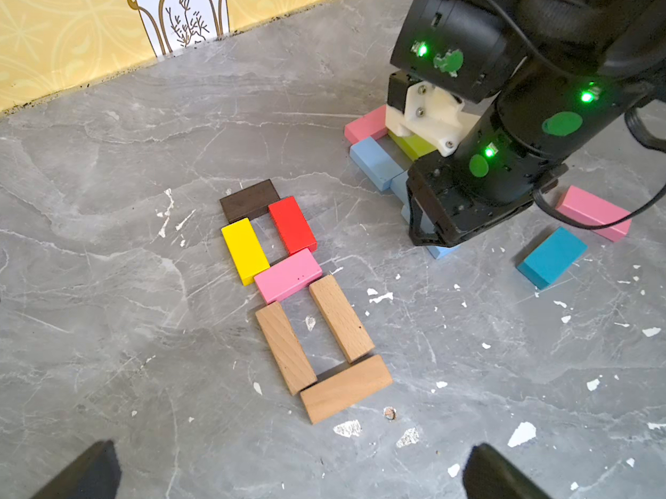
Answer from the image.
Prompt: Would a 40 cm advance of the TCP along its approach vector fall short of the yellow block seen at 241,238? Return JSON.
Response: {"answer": false}

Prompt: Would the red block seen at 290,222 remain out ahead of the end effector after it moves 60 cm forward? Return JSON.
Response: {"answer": false}

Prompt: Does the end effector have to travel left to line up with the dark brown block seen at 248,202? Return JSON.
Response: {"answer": true}

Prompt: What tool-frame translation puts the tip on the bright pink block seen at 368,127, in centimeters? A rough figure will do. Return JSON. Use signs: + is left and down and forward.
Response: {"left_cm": -10, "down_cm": -3, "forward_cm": 37}

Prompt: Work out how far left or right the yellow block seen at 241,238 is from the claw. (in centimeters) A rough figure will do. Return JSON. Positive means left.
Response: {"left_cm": 4}

